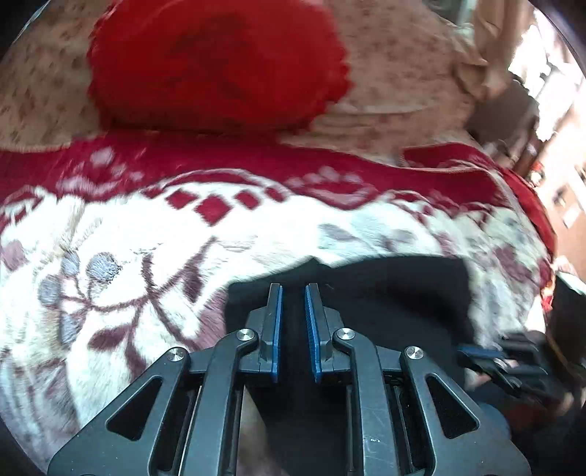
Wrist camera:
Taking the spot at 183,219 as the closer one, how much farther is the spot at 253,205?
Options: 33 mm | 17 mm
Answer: 33 mm
